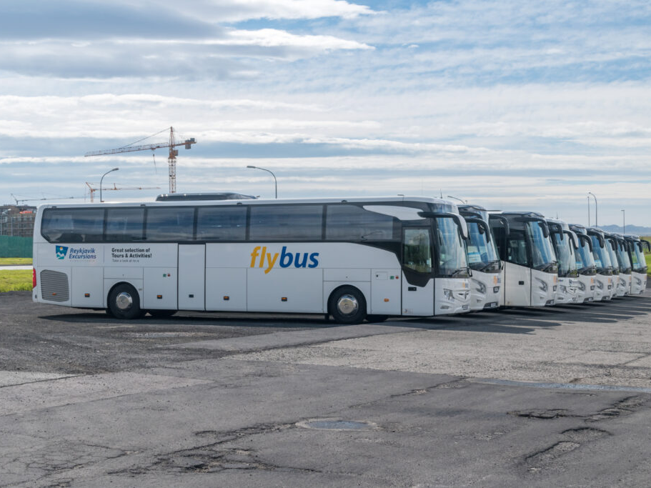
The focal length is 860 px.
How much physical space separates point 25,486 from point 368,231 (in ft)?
51.4

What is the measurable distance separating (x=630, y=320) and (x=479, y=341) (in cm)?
860

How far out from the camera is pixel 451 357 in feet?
46.8

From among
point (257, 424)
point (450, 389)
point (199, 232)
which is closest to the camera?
point (257, 424)

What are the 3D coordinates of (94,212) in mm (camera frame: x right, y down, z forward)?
(-6484, -883, 24405)

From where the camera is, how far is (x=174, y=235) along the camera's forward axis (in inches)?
925

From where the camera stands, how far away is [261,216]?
22.7 meters

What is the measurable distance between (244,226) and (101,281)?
180 inches

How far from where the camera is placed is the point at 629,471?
658cm

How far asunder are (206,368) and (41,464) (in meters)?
5.83

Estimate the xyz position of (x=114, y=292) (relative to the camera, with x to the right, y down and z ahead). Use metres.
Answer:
(-5.86, 1.35, 24.13)

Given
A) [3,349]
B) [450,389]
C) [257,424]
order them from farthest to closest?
[3,349], [450,389], [257,424]

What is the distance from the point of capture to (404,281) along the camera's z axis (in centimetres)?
2110

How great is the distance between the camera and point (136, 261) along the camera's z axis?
78.1 ft

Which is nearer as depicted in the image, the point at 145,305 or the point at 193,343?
the point at 193,343

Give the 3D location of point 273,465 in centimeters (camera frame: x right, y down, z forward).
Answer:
(-42, 177, 692)

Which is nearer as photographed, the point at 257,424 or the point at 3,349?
the point at 257,424

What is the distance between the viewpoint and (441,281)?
68.3 ft

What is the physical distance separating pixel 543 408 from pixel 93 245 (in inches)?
681

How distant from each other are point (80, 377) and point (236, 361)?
8.47ft

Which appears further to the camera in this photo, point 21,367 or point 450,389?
point 21,367

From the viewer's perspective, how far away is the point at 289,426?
8.53m

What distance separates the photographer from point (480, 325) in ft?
70.3
